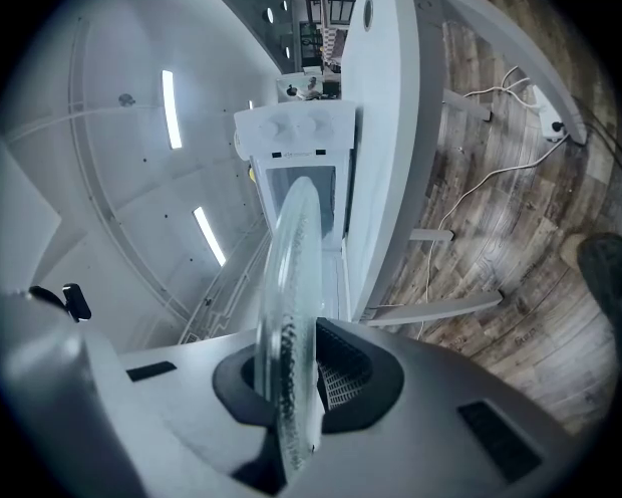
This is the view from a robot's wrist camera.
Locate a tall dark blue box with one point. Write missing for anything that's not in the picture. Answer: missing
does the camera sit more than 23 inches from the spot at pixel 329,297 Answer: No.
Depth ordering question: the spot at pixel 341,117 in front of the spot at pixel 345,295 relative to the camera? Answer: Yes.
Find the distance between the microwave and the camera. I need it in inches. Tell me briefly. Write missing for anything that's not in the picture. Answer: That's 9.7 inches.
